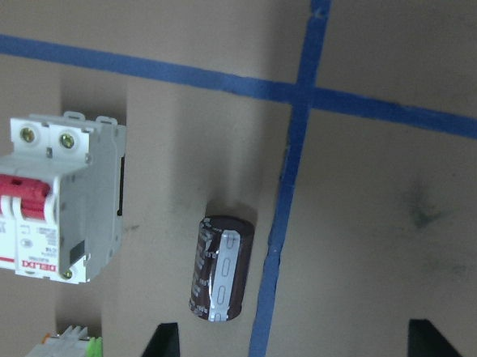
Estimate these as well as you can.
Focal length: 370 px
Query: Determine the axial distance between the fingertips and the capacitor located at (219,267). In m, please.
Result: 0.032 m
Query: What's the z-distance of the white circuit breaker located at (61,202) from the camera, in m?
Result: 0.147 m
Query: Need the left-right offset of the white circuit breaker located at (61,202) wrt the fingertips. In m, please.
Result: 0.091 m left
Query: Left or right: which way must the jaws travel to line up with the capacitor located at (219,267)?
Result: left
